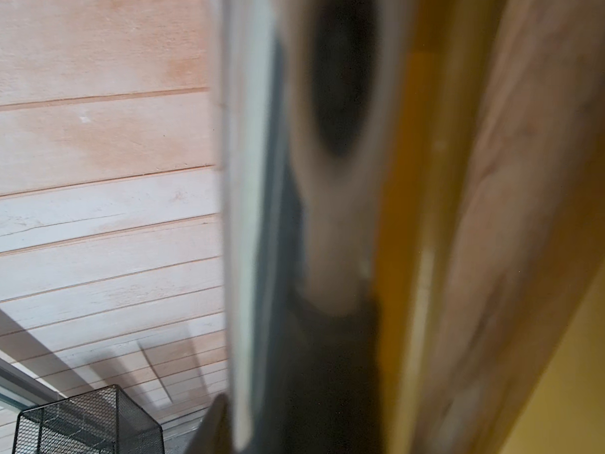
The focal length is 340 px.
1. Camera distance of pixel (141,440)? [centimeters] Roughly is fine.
around 55 centimeters
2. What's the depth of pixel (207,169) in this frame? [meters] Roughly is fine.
around 0.31 meters
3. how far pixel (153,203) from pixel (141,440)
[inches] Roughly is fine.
around 17 inches
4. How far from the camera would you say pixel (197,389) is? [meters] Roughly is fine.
around 0.76 meters
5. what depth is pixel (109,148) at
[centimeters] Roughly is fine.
around 27 centimeters
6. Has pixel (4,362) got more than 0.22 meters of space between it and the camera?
yes
